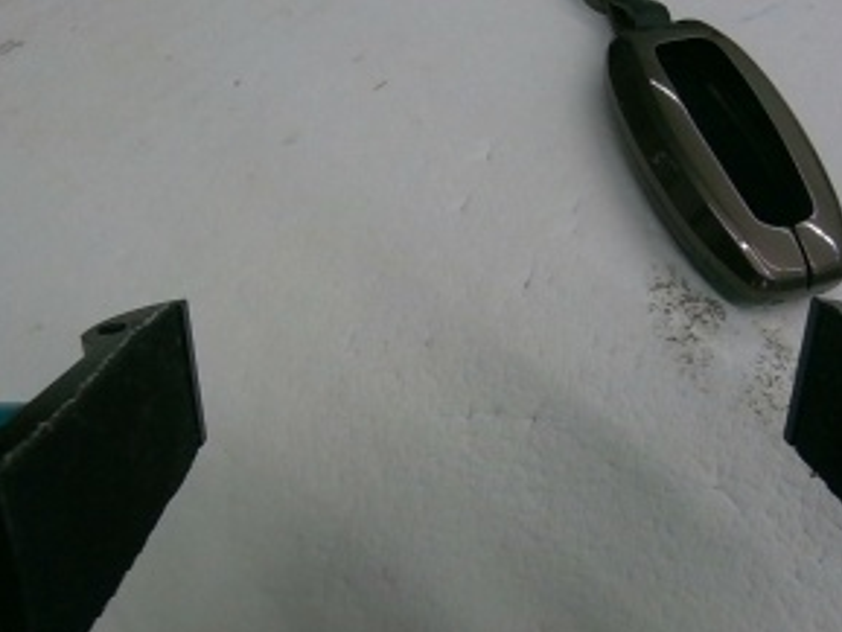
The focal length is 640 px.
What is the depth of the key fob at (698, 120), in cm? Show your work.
True size ≈ 3.9 cm
Edge pixels: (633, 153), (771, 84)
Size in the image = √((771 − 633)² + (153 − 84)²) = 154 px
Depth = focal length × true size / size in the image = 640 × 3.9 / 154 = 16.2 cm
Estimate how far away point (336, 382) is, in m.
0.14
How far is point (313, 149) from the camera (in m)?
0.18
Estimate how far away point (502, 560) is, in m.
0.12
